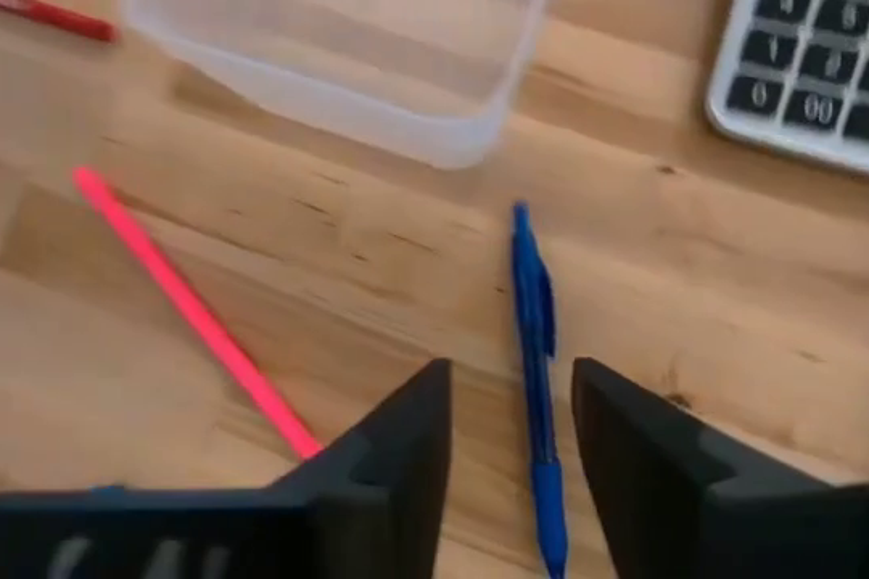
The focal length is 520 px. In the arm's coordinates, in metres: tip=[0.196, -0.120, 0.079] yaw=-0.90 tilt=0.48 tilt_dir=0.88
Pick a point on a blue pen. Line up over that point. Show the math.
Blue pen: pixel (538, 381)
Going straight down, the gripper lands at: (523, 363)
Gap right in the image ≈ 0.005 m
Gap up in the image ≈ -0.007 m
Image right, in the arm's axes = (cos(yaw), sin(yaw)) = (cos(-0.90), sin(-0.90)) = (0.622, -0.783)
Image up, in the arm's axes = (-sin(yaw), cos(yaw)) = (0.783, 0.622)
Move = gap right × image right + gap up × image up = 0.005 × (0.622, -0.783) + (-0.007) × (0.783, 0.622) = (-0.002, -0.008) m
New position = tip + move = (0.196, -0.120) + (-0.002, -0.008) = (0.194, -0.128) m
Distance to move = √((-0.002)² + (-0.008)²) = 0.008 m
Lined up before the move (within 0.02 m)? 0.008 < 0.02, so yes
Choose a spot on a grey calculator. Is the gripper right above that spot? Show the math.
Grey calculator: pixel (845, 73)
Going straight down, the gripper lands at: (523, 363)
Gap right in the image ≈ 0.122 m
Gap up in the image ≈ 0.109 m
Image right, in the arm's axes = (cos(yaw), sin(yaw)) = (cos(-0.90), sin(-0.90)) = (0.622, -0.783)
Image up, in the arm's axes = (-sin(yaw), cos(yaw)) = (0.783, 0.622)
Move = gap right × image right + gap up × image up = 0.122 × (0.622, -0.783) + 0.109 × (0.783, 0.622) = (0.161, -0.028) m
New position = tip + move = (0.196, -0.120) + (0.161, -0.028) = (0.357, -0.148) m
Distance to move = √(0.161² + (-0.028)²) = 0.163 m
Lined up (within 0.02 m)? 0.163 ≥ 0.02, so no
